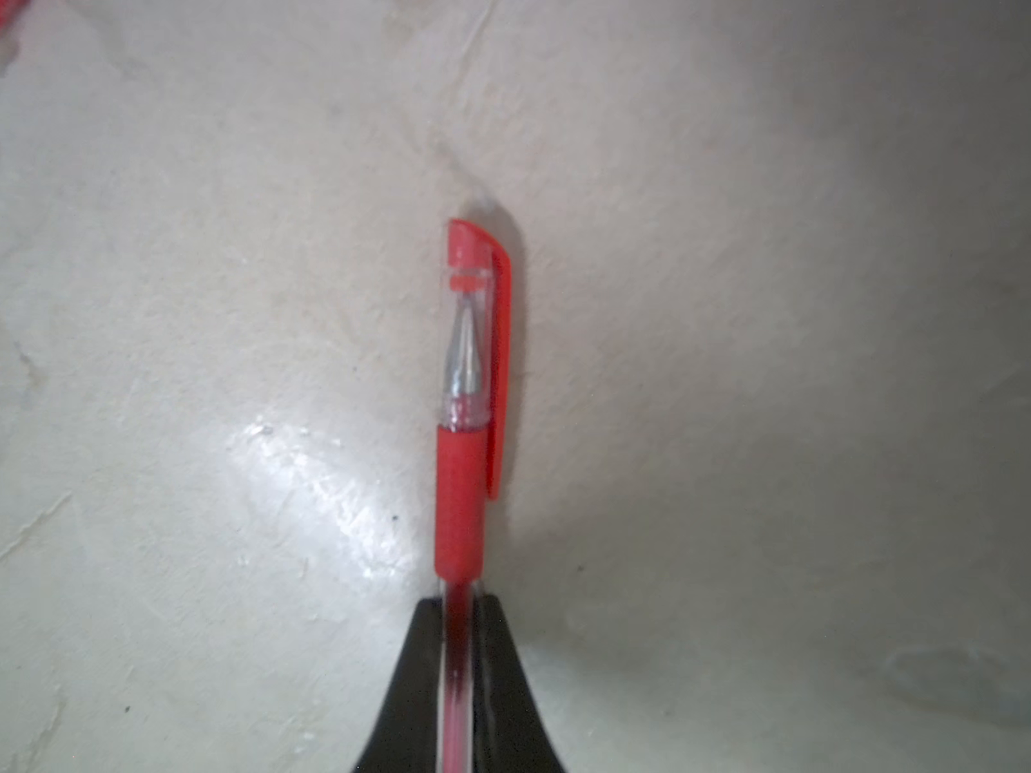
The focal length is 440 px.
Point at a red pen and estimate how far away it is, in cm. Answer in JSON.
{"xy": [459, 495], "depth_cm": 9.1}
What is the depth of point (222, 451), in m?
0.106
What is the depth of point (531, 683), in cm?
10.1
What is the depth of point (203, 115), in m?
0.095
